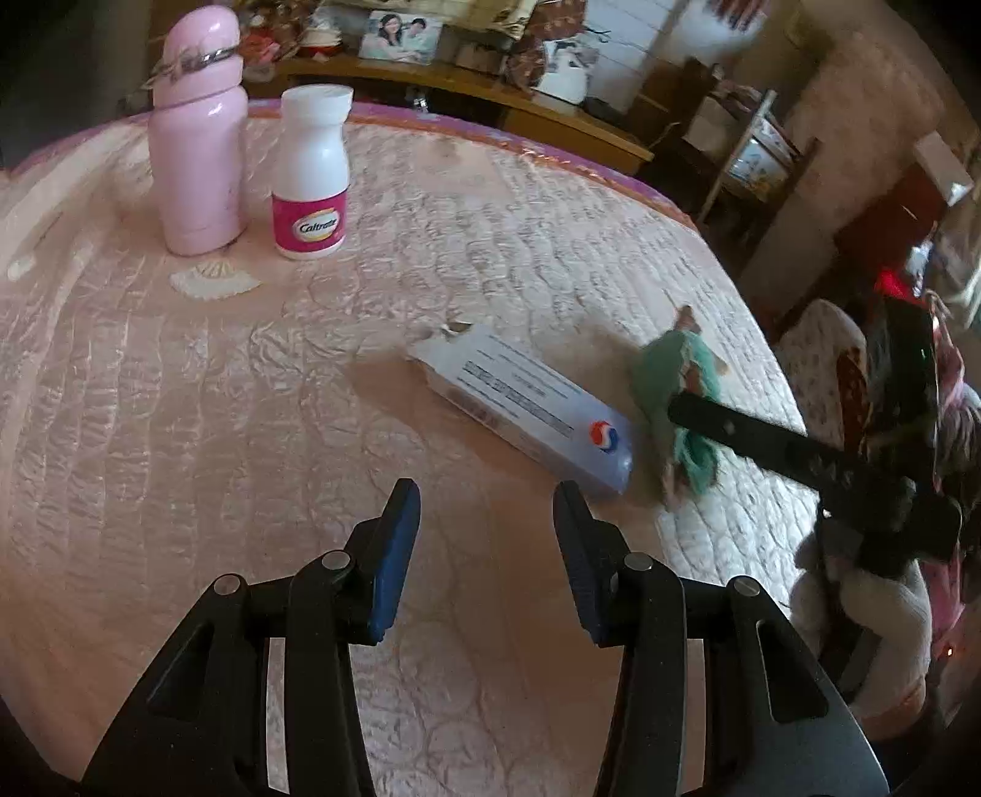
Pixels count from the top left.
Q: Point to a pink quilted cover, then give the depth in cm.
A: [183, 399], 14.3 centimeters
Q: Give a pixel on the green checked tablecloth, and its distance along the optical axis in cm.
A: no green checked tablecloth visible
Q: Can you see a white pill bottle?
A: yes
